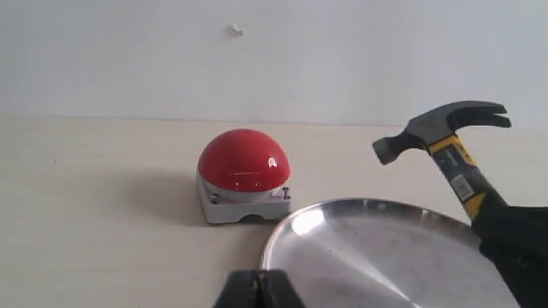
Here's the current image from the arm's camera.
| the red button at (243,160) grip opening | 9.4 cm |
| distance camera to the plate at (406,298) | 41.2 cm |
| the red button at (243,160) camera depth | 46.1 cm |
